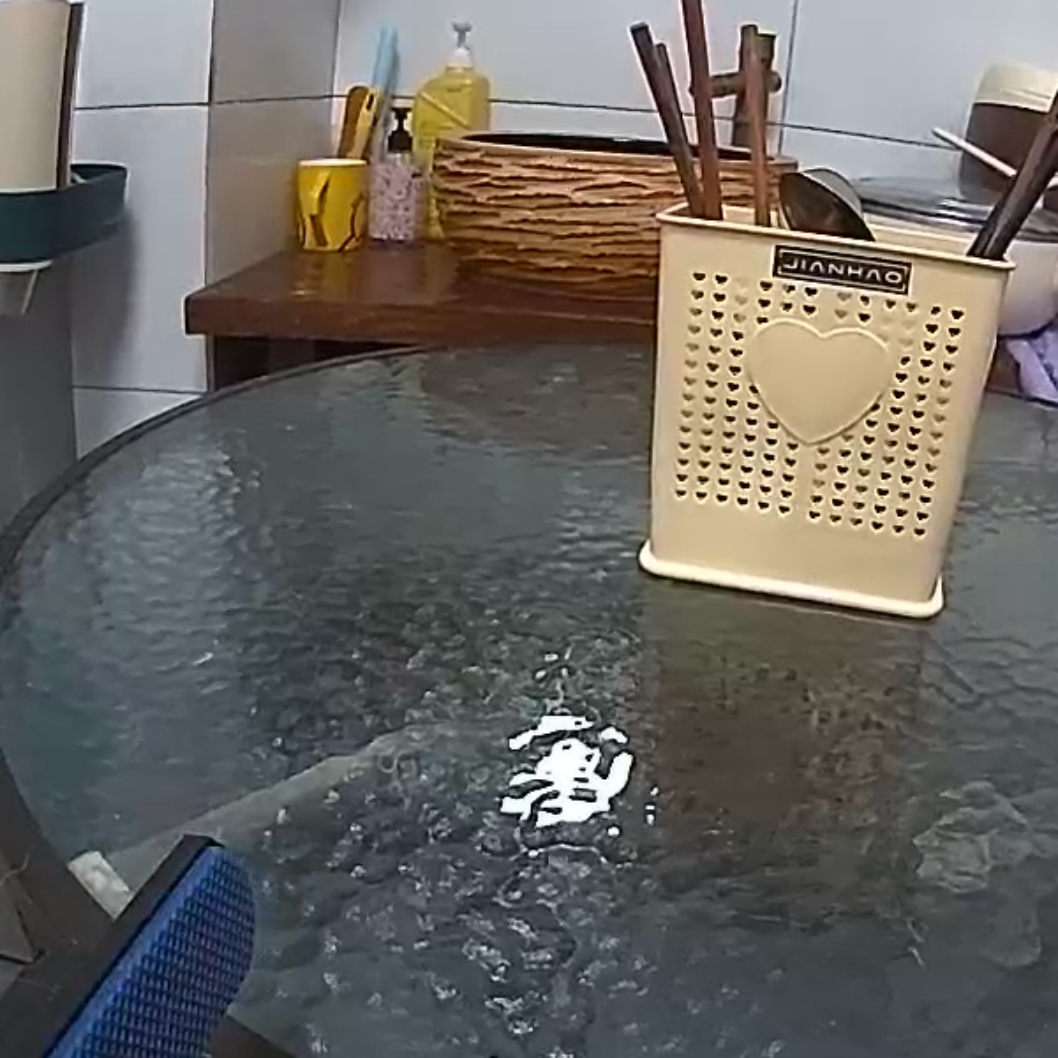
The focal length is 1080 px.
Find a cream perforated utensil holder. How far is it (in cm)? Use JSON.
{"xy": [808, 418], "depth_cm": 43.5}
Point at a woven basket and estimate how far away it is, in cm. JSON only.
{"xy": [552, 207], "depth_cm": 96.2}
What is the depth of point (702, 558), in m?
0.47
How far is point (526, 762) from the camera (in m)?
0.34
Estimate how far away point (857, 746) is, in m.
0.37
